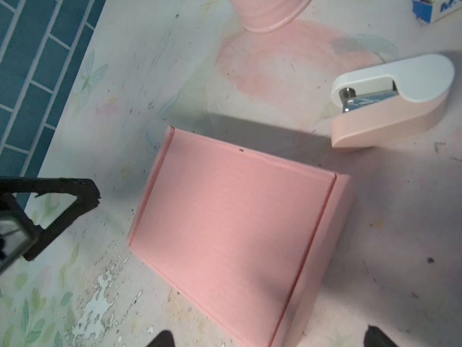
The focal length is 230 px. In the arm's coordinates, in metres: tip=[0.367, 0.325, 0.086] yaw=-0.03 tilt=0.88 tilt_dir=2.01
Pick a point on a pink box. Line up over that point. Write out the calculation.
Pink box: at (238, 223)
Spot straight below the gripper: (292, 328)
Offset right in the image ≈ -0.034 m
Offset up in the image ≈ 0.055 m
Image right, in the arm's axes = (cos(yaw), sin(yaw)) = (cos(-0.03), sin(-0.03)) = (1.000, -0.030)
Image up, in the arm's axes = (-sin(yaw), cos(yaw)) = (0.030, 1.000)
Move = offset right × image right + offset up × image up = -0.034 × (1.000, -0.030) + 0.055 × (0.030, 1.000) = (-0.032, 0.056) m
New position = tip + move = (0.367, 0.325) + (-0.032, 0.056) = (0.335, 0.381) m
Distance to move = √((-0.032)² + 0.056²) = 0.064 m
Lined up before the move (within 0.02 m)? 0.064 ≥ 0.02, so no
